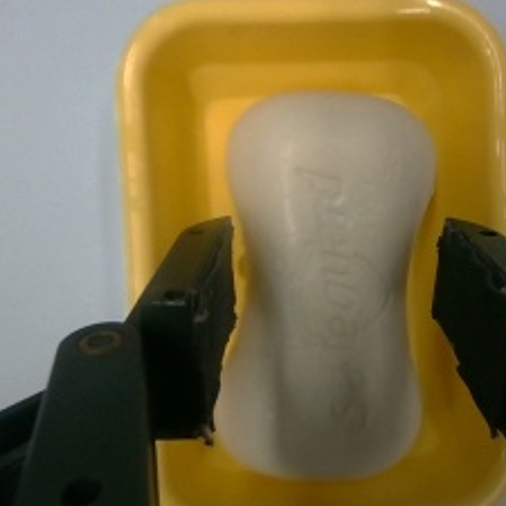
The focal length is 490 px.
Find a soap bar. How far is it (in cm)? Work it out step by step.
Pixel: (331, 154)
Opposite edges: (317, 476), (334, 92)
Span in the image = √((334 - 317)² + (476 - 92)²) = 384 px
Real span ≈ 7.3 cm
Depth = focal length · real span / span in the image = 490 · 7.3 / 384 = 9.3 cm
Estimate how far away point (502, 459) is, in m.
0.119
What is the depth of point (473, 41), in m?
0.114
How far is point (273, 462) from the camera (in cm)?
9.3
